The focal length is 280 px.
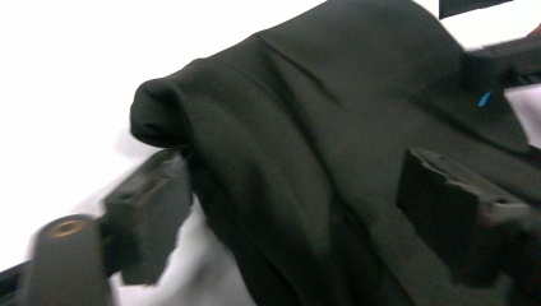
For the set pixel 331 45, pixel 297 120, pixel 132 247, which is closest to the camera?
pixel 132 247

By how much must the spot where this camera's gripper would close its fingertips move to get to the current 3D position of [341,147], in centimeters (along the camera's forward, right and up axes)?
(1.7, 2.3, 0.9)

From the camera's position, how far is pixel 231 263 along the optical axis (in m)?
0.10

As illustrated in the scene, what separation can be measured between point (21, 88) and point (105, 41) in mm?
43

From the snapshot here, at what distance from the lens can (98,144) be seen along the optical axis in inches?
4.68

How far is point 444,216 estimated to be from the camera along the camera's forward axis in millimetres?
74

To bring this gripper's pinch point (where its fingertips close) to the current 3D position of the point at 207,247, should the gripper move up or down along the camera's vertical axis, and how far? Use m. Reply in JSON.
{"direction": "down", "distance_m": 0.027}

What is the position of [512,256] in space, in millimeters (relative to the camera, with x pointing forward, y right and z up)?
(63, 56, -24)

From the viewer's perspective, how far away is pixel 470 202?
66mm

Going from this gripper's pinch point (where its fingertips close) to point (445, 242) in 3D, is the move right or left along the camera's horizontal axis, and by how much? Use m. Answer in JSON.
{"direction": "right", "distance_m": 0.037}

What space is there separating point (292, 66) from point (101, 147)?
0.317 feet

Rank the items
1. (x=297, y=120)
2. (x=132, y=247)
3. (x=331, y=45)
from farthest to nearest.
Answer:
(x=331, y=45)
(x=297, y=120)
(x=132, y=247)

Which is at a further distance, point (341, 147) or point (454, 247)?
point (341, 147)

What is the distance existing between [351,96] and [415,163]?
7.2 centimetres

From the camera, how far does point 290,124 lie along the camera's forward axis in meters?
0.12

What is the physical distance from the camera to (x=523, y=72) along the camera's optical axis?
156 mm

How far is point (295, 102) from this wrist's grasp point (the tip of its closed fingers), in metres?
0.04

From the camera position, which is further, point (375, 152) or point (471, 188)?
point (375, 152)

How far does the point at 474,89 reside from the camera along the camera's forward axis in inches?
6.75

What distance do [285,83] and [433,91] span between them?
3.98 inches

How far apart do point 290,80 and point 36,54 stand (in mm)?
120

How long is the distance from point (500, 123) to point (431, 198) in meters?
0.15

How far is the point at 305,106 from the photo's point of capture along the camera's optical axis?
0.13 metres

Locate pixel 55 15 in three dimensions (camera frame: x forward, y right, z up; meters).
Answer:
(0.139, -0.108, 0.069)

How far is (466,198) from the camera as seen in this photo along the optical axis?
67mm

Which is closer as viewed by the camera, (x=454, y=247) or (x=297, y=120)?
(x=454, y=247)

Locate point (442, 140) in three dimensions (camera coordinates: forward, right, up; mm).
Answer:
(163, 103, 7)
